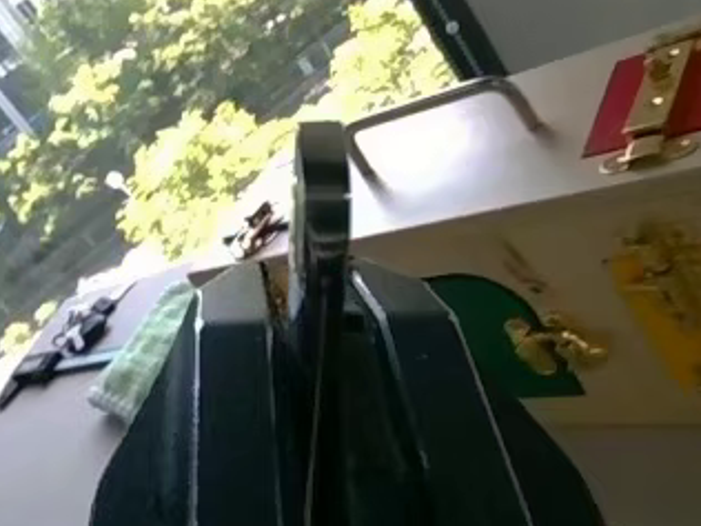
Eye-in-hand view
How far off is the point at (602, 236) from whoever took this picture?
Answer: roughly 32.8 cm
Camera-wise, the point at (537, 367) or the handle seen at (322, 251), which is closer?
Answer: the handle seen at (322, 251)
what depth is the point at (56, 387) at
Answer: roughly 74.0 cm
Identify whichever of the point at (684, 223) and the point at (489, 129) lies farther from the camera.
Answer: the point at (489, 129)
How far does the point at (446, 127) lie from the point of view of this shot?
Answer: roughly 41.1 cm
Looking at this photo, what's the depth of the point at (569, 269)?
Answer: roughly 34.6 cm
